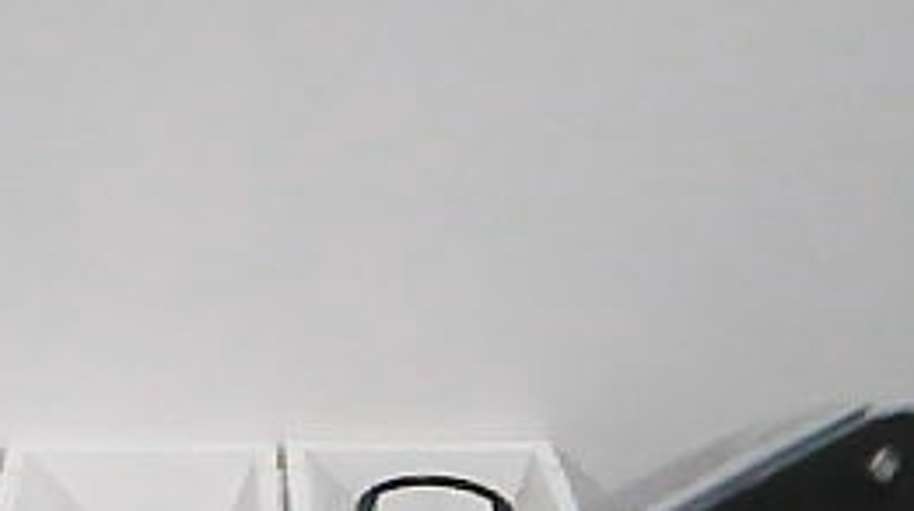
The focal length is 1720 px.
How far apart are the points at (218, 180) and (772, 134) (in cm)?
29.8
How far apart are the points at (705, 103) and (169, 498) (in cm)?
36.6
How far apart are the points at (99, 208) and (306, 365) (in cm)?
14.6
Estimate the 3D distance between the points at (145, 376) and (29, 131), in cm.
15.2
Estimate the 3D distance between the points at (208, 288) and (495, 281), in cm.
15.9
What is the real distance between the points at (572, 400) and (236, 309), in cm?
19.9
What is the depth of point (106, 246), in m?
0.941
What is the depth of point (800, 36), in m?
0.909
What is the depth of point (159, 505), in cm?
99.2
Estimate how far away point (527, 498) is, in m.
0.979
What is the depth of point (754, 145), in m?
0.926
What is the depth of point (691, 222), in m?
0.941
